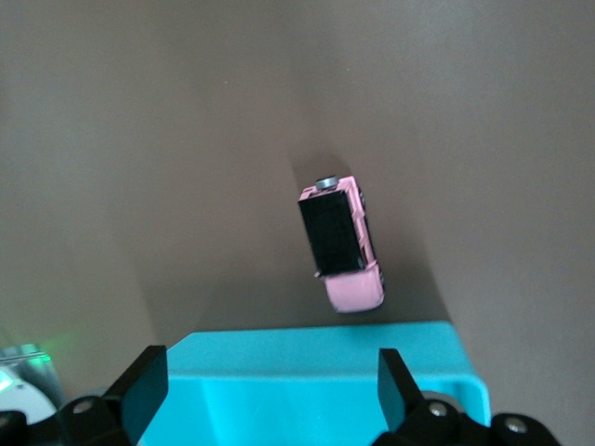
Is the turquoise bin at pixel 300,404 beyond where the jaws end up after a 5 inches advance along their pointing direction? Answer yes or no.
Yes

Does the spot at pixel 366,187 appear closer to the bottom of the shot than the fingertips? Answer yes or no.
No

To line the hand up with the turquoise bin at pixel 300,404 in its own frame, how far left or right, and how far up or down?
Right by 0.5 inches, down by 5.4 inches

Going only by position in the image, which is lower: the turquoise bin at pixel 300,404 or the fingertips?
The turquoise bin at pixel 300,404

